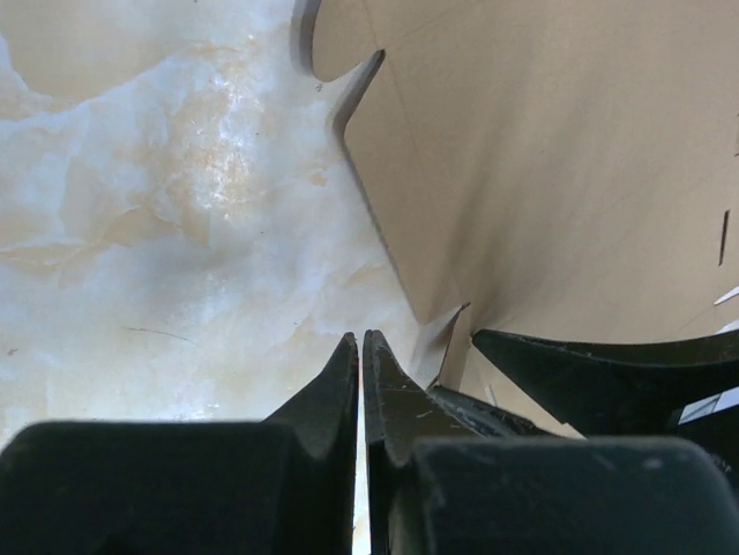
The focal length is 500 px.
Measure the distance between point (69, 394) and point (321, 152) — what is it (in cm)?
10.7

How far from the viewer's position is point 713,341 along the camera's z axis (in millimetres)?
193

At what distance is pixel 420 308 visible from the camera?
0.752 ft

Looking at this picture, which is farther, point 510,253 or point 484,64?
point 510,253

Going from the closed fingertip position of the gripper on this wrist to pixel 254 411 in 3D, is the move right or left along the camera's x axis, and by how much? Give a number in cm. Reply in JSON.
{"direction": "left", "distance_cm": 4.3}

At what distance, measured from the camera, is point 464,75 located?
192mm

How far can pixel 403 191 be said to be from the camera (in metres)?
0.196

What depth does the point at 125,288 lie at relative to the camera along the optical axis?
0.143m

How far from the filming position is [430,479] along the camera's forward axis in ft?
0.107

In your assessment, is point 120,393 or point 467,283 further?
point 467,283

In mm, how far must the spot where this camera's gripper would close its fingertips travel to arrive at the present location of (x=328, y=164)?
62

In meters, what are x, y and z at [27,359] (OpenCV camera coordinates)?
(-0.094, 0.022, 0.134)

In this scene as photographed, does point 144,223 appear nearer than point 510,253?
Yes

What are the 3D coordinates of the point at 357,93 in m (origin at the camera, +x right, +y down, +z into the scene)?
(-0.004, -0.061, 0.166)

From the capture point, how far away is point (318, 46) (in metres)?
0.151

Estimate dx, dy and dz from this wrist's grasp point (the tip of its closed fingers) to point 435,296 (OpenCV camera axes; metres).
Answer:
(0.032, -0.011, 0.083)

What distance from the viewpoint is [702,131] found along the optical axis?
340mm

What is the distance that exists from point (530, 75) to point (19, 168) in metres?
0.191

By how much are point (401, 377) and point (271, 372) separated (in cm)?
9.4

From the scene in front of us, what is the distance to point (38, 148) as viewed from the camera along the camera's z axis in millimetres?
117

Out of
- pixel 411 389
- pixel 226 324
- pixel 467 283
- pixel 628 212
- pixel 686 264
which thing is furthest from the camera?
pixel 686 264

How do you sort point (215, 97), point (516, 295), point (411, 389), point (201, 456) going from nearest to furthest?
1. point (201, 456)
2. point (411, 389)
3. point (215, 97)
4. point (516, 295)

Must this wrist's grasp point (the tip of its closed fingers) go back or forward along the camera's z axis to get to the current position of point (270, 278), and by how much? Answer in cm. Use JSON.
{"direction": "forward", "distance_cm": 2.4}

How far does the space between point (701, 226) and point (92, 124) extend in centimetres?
44.3

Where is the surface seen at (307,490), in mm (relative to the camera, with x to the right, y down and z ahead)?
(-5, 18, 43)

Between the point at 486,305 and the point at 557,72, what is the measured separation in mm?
116

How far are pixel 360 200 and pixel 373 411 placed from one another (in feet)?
0.357
